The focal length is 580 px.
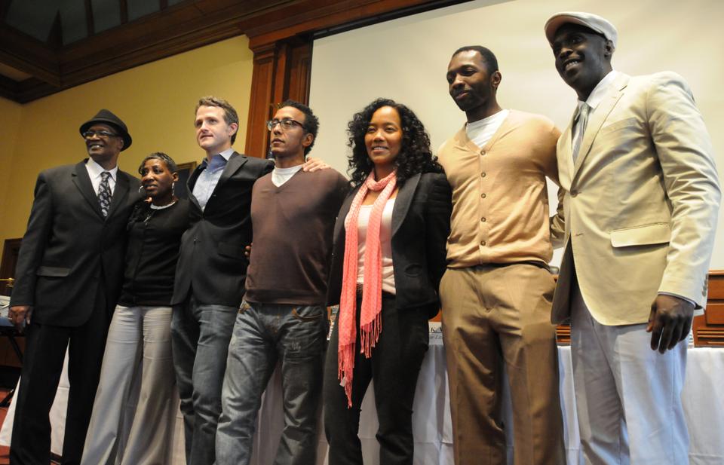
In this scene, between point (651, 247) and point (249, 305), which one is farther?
point (249, 305)

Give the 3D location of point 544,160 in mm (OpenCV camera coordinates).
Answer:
(591, -232, 1864)

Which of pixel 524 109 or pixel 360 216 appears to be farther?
pixel 524 109

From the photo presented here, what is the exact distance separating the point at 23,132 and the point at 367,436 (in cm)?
745

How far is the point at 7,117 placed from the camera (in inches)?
301

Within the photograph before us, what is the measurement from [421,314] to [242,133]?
4066mm

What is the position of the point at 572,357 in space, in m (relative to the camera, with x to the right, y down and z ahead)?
(0.60, 0.35, 1.63)

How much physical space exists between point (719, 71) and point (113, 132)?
365 cm

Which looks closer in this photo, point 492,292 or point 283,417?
point 492,292

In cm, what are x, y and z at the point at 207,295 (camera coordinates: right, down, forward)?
(-63, 26, 236)

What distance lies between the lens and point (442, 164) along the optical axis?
2094 millimetres

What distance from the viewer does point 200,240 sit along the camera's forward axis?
2455 millimetres

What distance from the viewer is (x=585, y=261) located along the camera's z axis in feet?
5.06

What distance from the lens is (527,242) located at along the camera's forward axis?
1764mm

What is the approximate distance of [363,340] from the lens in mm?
1912

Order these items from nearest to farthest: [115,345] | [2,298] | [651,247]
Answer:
[651,247] → [115,345] → [2,298]

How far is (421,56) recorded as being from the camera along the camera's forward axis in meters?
4.68

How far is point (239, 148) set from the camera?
553cm

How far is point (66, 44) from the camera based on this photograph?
22.8 ft

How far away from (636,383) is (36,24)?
766 centimetres

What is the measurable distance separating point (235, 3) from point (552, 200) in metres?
3.73

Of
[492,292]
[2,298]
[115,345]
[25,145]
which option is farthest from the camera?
[25,145]

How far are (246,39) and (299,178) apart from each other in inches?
156
